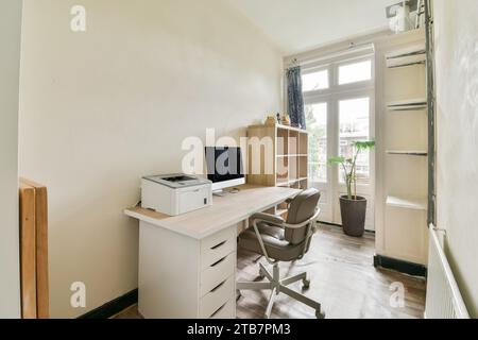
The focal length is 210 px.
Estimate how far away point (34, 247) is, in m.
0.569
